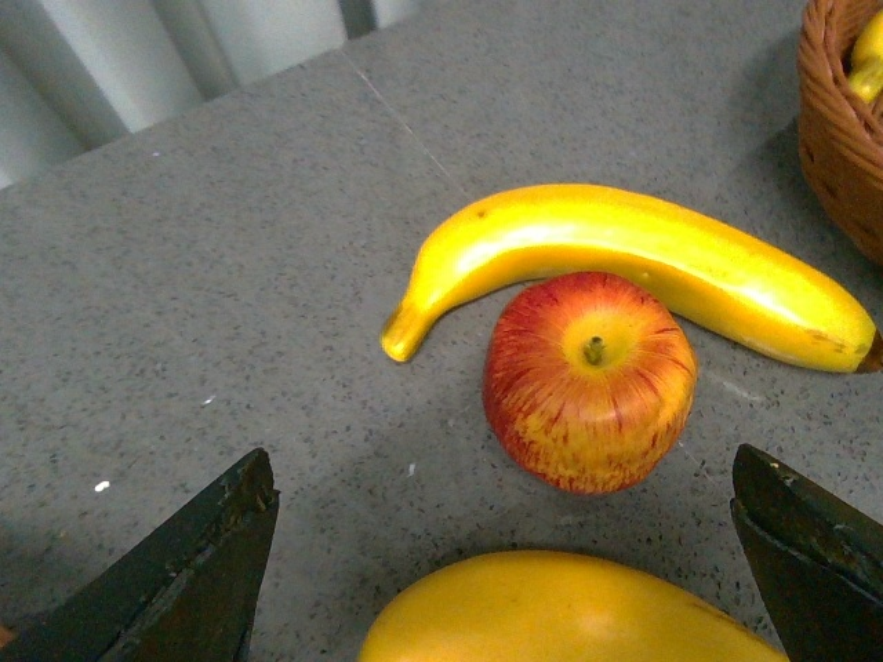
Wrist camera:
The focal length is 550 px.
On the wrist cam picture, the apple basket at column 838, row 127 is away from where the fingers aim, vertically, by 35mm up.
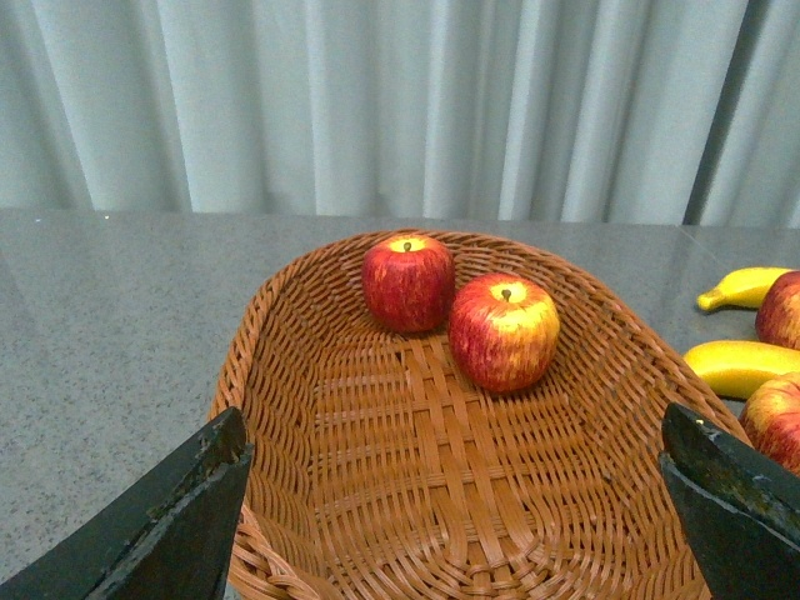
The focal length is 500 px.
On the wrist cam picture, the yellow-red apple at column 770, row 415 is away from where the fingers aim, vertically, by 105mm down.
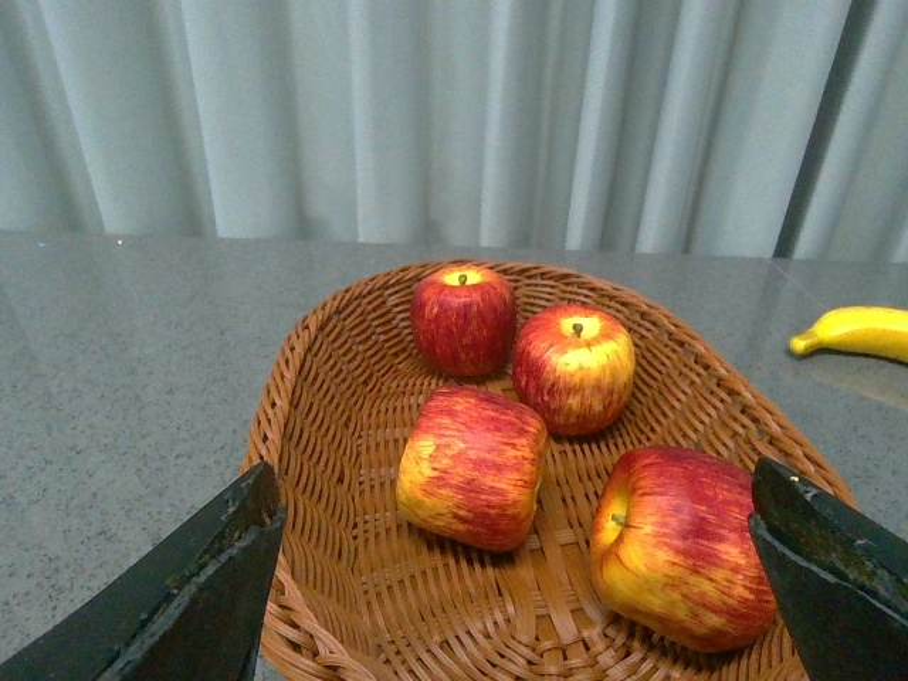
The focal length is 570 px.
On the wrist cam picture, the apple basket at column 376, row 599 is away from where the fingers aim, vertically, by 139mm down.
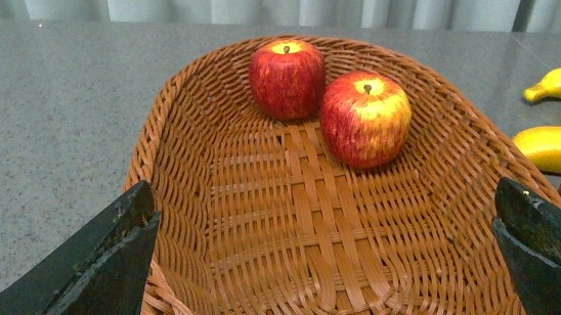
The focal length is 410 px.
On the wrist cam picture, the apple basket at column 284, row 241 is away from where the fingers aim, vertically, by 141mm down.
